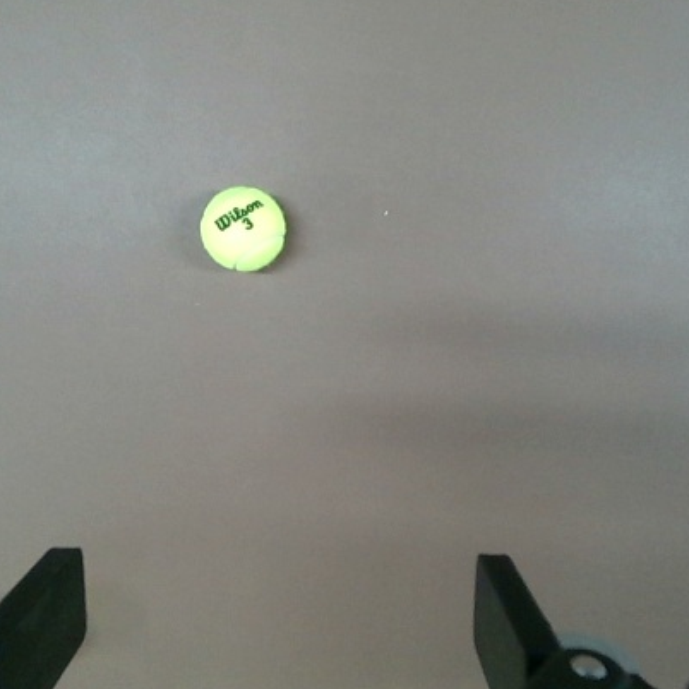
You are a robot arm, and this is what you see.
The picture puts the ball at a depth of 524 mm.
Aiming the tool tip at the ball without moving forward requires 53 mm to the left and 118 mm up.
